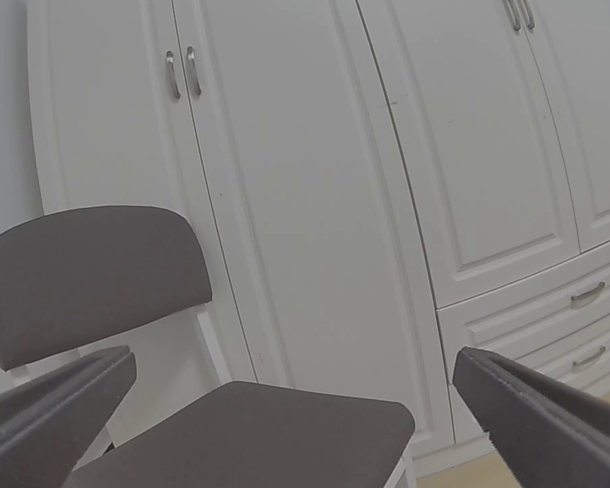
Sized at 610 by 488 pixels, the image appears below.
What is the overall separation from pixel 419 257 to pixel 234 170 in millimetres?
417

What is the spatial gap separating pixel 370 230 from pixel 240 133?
326 mm

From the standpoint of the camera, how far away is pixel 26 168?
89.3 cm

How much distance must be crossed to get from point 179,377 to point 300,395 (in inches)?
12.46

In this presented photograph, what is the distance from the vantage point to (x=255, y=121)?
676mm

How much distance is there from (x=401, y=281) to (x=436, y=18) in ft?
1.908

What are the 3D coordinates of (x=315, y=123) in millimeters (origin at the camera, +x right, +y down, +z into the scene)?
(21, -239, 680)

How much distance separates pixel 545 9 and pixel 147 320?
43.93 inches

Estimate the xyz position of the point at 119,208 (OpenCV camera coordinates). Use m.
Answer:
(-0.315, -0.052, 0.557)

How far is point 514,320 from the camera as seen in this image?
0.745m

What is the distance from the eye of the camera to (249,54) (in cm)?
65.7

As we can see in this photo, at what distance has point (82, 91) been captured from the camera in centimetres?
65.3

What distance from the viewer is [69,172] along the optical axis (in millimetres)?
675

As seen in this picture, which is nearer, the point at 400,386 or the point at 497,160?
the point at 497,160

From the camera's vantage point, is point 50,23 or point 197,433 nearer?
point 197,433

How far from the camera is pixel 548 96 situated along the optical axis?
0.687 meters

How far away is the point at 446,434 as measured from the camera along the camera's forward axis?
0.780 metres

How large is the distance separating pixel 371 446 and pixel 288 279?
1.234ft

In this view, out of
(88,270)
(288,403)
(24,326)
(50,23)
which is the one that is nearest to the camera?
(24,326)

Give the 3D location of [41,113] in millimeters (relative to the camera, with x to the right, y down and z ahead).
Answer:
(-611, -280, 656)

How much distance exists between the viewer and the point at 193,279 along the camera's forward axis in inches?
25.28

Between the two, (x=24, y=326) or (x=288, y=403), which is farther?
(x=288, y=403)

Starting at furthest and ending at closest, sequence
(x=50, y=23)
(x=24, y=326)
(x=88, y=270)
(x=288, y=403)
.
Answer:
(x=50, y=23)
(x=288, y=403)
(x=88, y=270)
(x=24, y=326)
